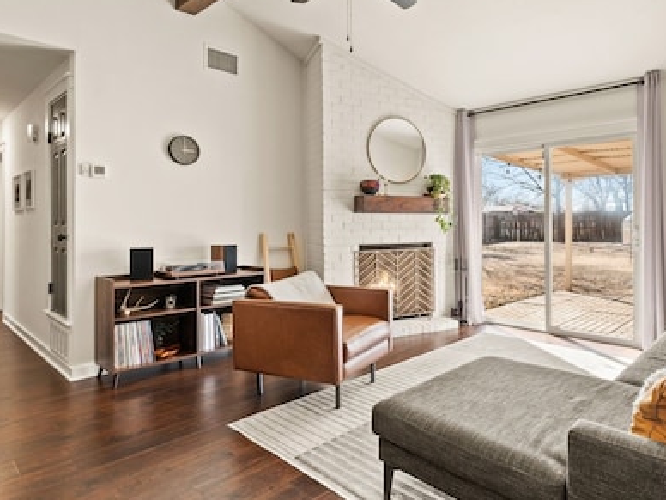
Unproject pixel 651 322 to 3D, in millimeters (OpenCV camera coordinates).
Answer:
(2731, 621, 3652)

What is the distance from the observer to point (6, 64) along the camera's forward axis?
4.19 metres

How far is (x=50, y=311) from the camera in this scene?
4417 millimetres

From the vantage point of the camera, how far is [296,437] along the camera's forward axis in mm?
2592

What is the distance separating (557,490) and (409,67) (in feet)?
13.5

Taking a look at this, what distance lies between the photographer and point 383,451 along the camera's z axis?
1.92 meters

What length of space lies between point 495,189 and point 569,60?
1691mm

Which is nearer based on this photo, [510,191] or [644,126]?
[644,126]

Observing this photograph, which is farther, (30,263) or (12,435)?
(30,263)

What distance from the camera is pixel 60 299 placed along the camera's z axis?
168 inches

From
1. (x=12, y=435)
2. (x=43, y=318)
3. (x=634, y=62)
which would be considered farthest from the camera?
(x=43, y=318)

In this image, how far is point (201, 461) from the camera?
243cm

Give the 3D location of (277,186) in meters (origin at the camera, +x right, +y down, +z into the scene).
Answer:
(-0.51, -0.64, 4.79)

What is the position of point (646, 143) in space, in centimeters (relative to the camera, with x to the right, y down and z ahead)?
(268, -91, 360)

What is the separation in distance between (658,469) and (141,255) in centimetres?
354

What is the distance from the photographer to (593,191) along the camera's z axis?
4.26 metres

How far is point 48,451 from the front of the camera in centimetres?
265

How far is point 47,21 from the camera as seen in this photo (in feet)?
12.0

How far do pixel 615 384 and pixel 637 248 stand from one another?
8.15ft

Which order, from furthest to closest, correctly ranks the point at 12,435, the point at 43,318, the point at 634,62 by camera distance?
the point at 43,318, the point at 634,62, the point at 12,435

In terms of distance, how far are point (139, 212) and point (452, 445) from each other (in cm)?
329

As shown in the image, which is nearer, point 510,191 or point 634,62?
point 634,62

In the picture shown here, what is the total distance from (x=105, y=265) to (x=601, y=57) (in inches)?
170
